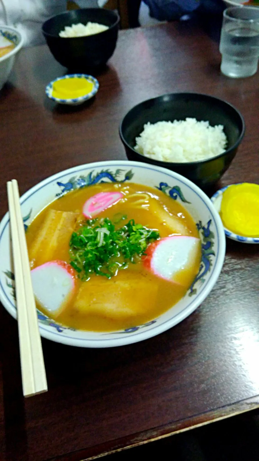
<question>Find the depth of the wooden chopsticks. Use inches.</question>
<answer>16.2 inches</answer>
<question>From where the camera sits, does the spot at pixel column 157, row 198 lie nearer than the yellow pickled radish located at column 71, row 88?</question>
<answer>yes</answer>
<question>How far is it from the small round saucer located at column 75, row 99 over to the pink-edged fish cake located at column 173, row 258? Use inches.</question>
<answer>15.1 inches</answer>
<question>i need the depth for the pink-edged fish cake located at column 173, row 258
Use inches.</question>
<answer>18.4 inches</answer>
